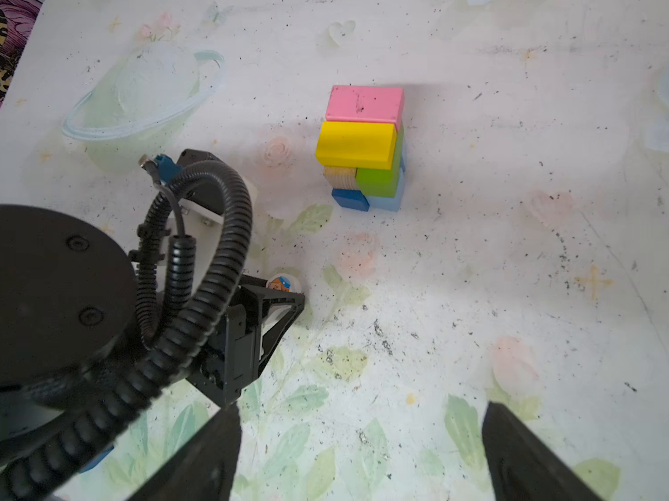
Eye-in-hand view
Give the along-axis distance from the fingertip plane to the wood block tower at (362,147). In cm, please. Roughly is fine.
18 centimetres
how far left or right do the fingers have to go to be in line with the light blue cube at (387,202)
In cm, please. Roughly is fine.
right: 3 centimetres
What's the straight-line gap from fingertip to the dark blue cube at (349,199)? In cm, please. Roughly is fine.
21 centimetres
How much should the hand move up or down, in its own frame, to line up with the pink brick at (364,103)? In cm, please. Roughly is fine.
up: 8 centimetres
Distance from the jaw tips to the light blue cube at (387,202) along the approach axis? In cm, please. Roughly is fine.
20 centimetres
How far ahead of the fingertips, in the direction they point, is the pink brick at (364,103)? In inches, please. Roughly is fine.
8 inches
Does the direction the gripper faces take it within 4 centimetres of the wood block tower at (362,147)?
no
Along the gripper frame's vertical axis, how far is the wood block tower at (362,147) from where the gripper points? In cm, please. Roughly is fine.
up: 5 centimetres
